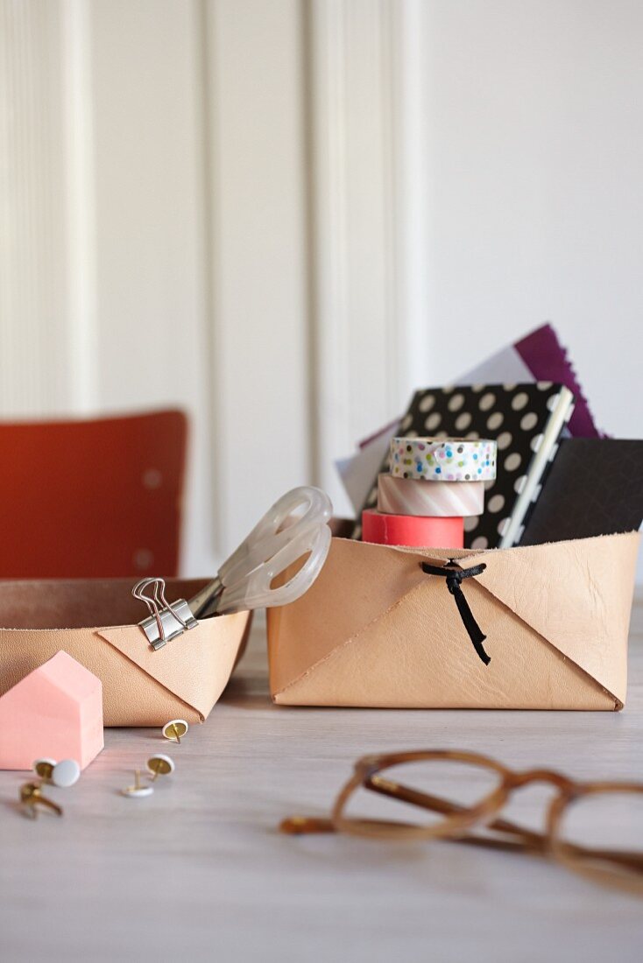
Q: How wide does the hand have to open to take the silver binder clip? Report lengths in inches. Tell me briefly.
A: I'd estimate 0.9 inches.
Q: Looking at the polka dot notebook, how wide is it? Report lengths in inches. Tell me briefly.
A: Maybe 3.5 inches.
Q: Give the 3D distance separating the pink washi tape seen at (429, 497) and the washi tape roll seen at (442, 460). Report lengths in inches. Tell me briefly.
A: It's about 0.9 inches.
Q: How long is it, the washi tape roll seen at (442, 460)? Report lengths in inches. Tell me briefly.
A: That's around 2.0 inches.
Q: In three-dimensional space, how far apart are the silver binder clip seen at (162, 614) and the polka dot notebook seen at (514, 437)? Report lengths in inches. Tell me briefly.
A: It comes to 9.3 inches.
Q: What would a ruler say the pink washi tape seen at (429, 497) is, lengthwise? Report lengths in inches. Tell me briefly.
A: Looks like 2.1 inches.
